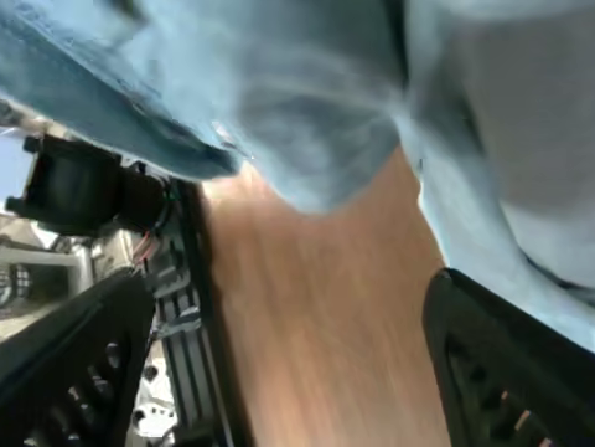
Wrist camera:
Tell me how far into the scene point column 264, row 342 sits, measured from the camera. (in centimetres)
39.2 cm

Camera distance of point column 331, row 400, in centimetres?
35.1 cm

Distance, point column 331, row 400 to point column 36, row 247, in centimetres?
177.6 cm

Give me the depth of point column 19, row 286. (in centimetres)
164.9 cm

How far away does point column 36, row 247 sit from the point where this was shot, in centimetres?
169.6 cm

Depth to point column 201, row 416, please. (in centimetres)
38.7 cm

I need to know which of point column 39, row 252 and point column 195, row 316 is farther from the camera.
Point column 39, row 252

